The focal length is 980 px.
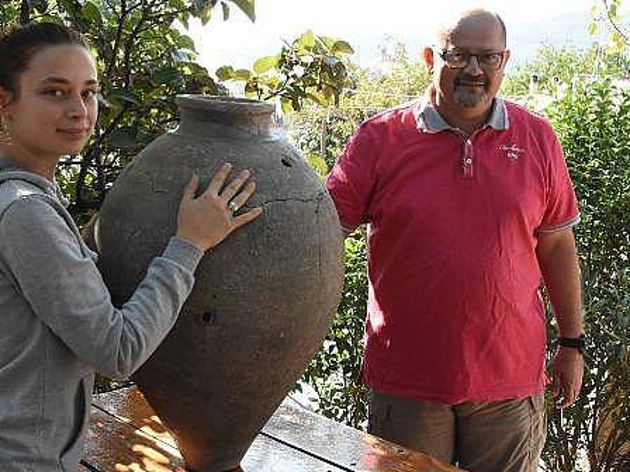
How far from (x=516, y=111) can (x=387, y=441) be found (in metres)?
1.01

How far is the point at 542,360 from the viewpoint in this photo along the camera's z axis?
2.89m

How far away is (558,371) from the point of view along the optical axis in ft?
10.2

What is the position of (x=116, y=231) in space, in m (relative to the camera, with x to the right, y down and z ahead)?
(-0.43, -0.01, 2.10)

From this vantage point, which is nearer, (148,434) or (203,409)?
(203,409)

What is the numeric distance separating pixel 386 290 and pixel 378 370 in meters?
0.24

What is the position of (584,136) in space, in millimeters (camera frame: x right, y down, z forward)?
(1153, -425, 4253)

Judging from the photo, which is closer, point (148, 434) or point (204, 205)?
point (204, 205)

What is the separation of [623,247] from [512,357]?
160cm

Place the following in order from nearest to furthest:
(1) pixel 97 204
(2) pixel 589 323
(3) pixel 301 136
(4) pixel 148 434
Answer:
(4) pixel 148 434 → (1) pixel 97 204 → (2) pixel 589 323 → (3) pixel 301 136

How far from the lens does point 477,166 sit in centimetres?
272

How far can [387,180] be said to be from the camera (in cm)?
277

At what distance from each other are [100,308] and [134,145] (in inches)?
49.1

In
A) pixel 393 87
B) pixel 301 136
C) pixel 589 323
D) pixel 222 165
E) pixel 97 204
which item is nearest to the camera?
pixel 222 165

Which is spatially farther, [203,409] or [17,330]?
[203,409]

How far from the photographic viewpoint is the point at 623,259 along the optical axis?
418cm

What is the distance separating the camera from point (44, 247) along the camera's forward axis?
165 cm

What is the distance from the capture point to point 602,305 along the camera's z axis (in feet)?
12.9

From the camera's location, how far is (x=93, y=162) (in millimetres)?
3192

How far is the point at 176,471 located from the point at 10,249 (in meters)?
0.93

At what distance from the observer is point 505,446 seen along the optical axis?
2.85m

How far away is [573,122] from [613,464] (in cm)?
145

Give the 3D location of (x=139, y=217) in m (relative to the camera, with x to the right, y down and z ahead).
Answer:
(-0.37, -0.04, 2.06)
